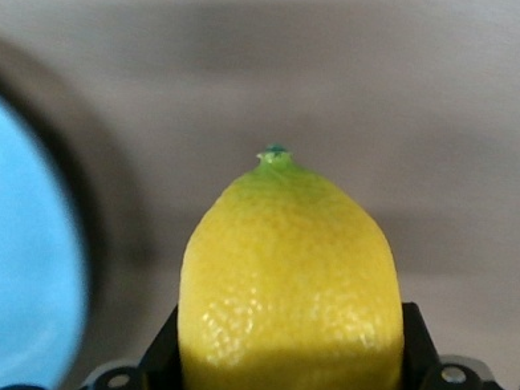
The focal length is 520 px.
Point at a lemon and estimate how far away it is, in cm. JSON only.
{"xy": [292, 308], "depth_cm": 10.9}
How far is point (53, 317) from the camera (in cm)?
22.8
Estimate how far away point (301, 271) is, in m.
0.11
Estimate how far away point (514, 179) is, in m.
0.21
